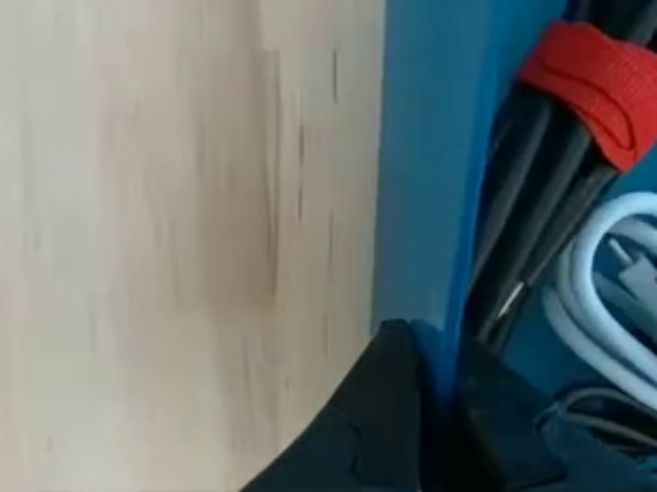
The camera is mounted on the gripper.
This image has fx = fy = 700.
The real-world distance between the spot at 16,33 and the spot at 215,257 is approximately 0.079 meters.
The nearer to the camera, of the spot at 215,257 and the spot at 437,398, is the spot at 437,398.
The spot at 596,413 lies at roughly 0.140 meters from the camera.
The spot at 16,33 lies at roughly 0.185 meters from the camera.
The spot at 212,422 appears at a camera distance of 0.193 meters.
The straight-line distance between the spot at 596,413 and the spot at 97,262 is 0.129 meters.
